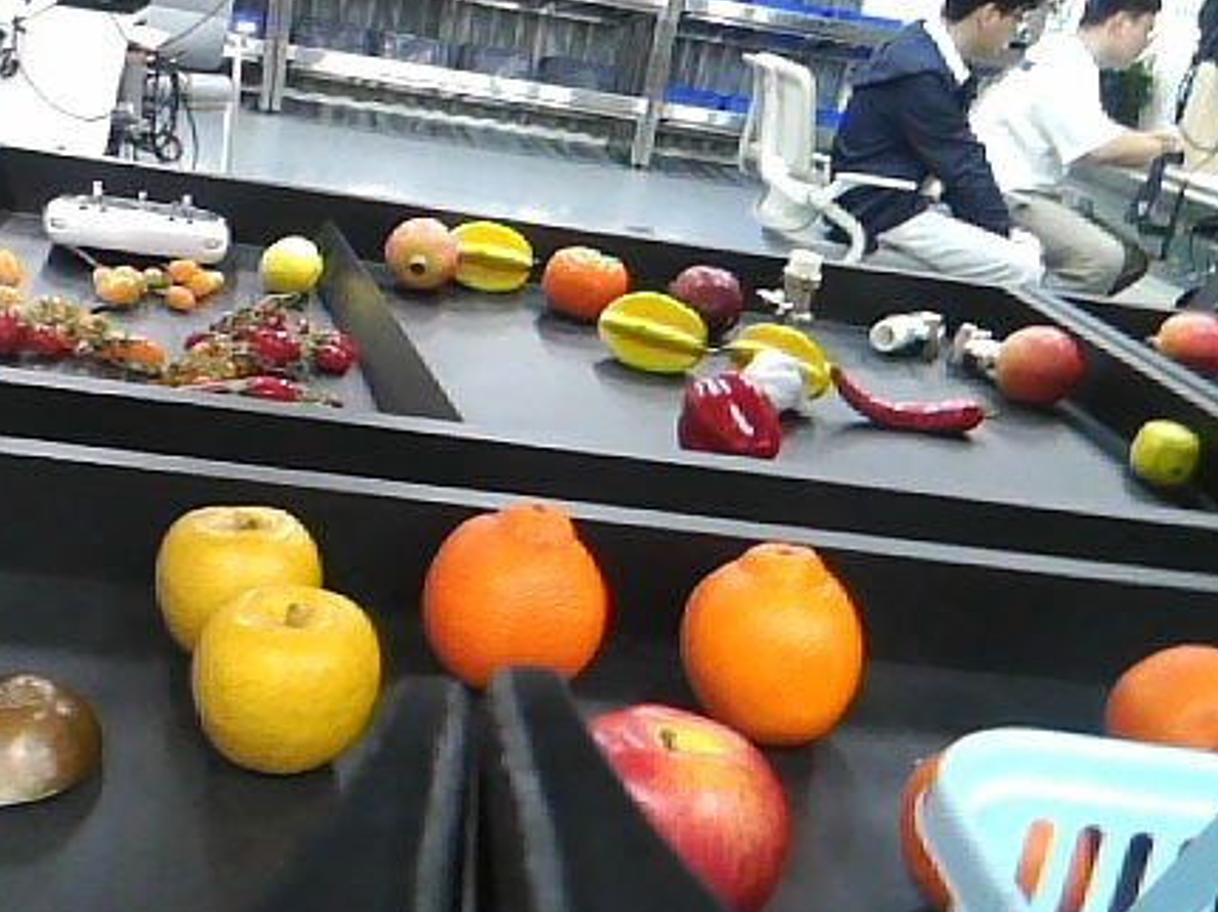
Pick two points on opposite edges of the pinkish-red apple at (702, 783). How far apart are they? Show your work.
Physical size ≈ 8.2 cm
Edges: (640, 705), (778, 878)
Apparent size = sqrt((778 - 640)^2 + (878 - 705)^2) = 221 px
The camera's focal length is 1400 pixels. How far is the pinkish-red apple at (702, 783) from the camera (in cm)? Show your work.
Distance = focal length * physical size / apparent size = 1400 * 8.2 / 221 = 51.9 cm
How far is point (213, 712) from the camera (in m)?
0.60
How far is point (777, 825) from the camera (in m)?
0.53
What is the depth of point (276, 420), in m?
0.86
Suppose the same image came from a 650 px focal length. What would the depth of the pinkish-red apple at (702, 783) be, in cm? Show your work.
Distance = focal length * physical size / apparent size = 650 * 8.2 / 221 = 24.1 cm
